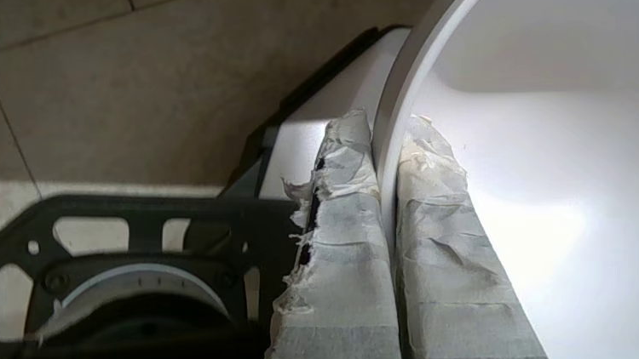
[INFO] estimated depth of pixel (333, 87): 53.6 centimetres.
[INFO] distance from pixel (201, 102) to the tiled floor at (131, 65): 9.7 centimetres.
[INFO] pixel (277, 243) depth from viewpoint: 29.5 centimetres.
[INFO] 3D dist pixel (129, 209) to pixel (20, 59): 49.0 centimetres.
